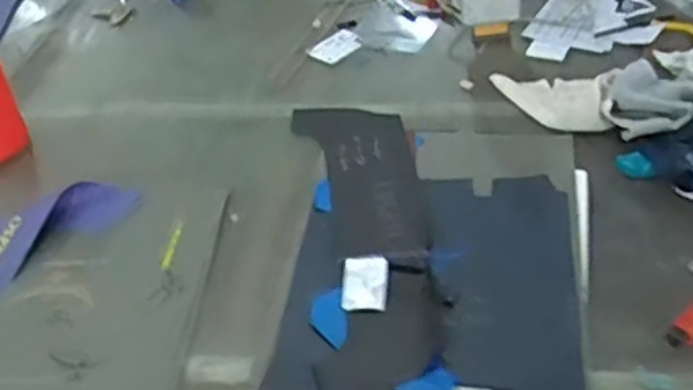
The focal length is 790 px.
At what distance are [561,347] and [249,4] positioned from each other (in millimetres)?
1087

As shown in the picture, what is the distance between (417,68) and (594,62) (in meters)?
0.309

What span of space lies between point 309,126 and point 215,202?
0.226 metres

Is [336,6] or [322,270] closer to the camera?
[322,270]

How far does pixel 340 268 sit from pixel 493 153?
1.156 feet

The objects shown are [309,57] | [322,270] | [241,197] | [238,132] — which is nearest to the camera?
[322,270]

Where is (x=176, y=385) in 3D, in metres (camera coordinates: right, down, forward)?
(-0.202, 0.227, 0.947)

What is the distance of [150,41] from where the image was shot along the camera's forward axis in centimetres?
171.8

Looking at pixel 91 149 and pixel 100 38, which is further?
pixel 100 38

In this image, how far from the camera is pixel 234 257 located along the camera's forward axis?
43.91 inches

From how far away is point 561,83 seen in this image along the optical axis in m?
1.356

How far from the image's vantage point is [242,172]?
49.04 inches

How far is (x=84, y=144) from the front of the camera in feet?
4.528

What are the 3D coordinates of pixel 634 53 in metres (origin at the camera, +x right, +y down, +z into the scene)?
(0.494, -0.243, 1.348)

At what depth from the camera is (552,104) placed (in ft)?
4.224

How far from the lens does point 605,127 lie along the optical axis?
1.184 m

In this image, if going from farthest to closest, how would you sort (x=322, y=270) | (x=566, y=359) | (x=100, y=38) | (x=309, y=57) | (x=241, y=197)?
(x=100, y=38)
(x=309, y=57)
(x=241, y=197)
(x=322, y=270)
(x=566, y=359)

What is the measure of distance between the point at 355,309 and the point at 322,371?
102mm

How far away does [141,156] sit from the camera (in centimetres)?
130.0

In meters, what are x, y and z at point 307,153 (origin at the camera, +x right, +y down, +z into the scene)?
(-0.062, -0.066, 1.267)

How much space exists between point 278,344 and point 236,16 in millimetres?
944

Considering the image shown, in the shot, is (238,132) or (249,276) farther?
(238,132)

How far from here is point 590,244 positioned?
98.4 cm
